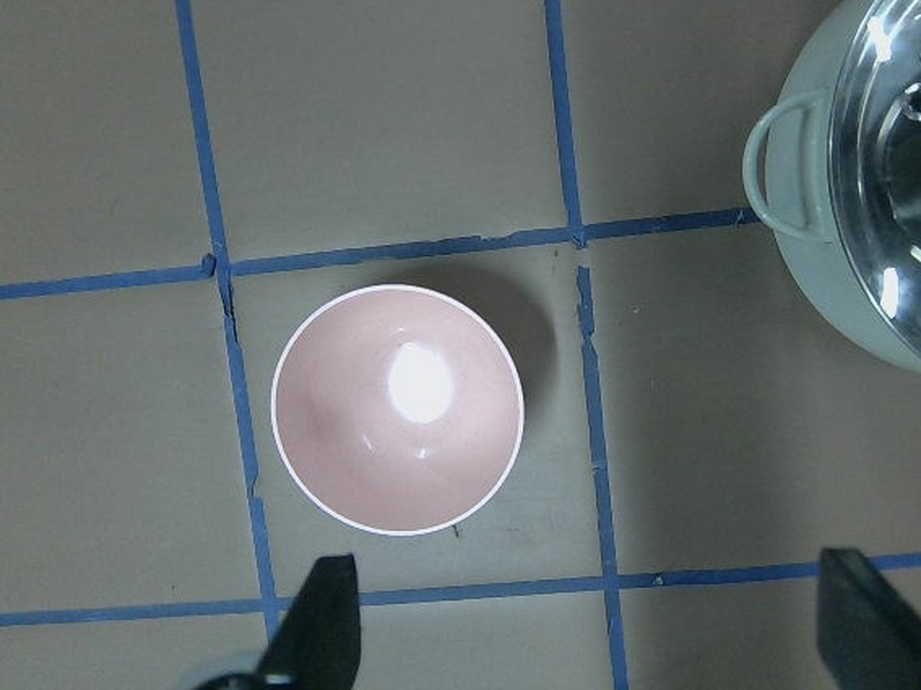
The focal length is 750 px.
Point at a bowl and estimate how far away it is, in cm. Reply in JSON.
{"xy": [398, 396], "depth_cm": 50.2}
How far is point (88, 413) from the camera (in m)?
0.524
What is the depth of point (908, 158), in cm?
42.0
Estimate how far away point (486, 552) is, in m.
0.514
